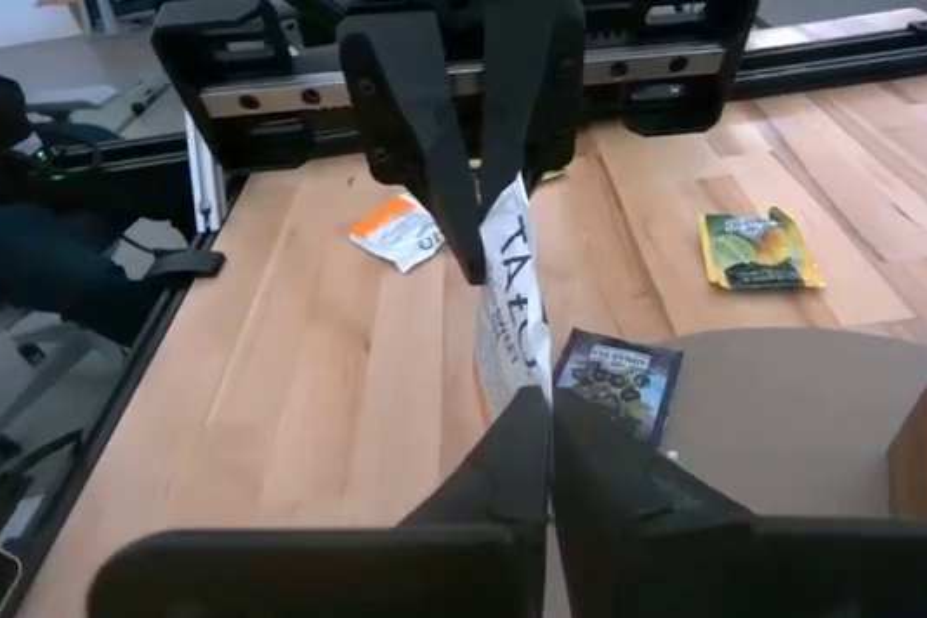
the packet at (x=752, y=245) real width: 0.066 m
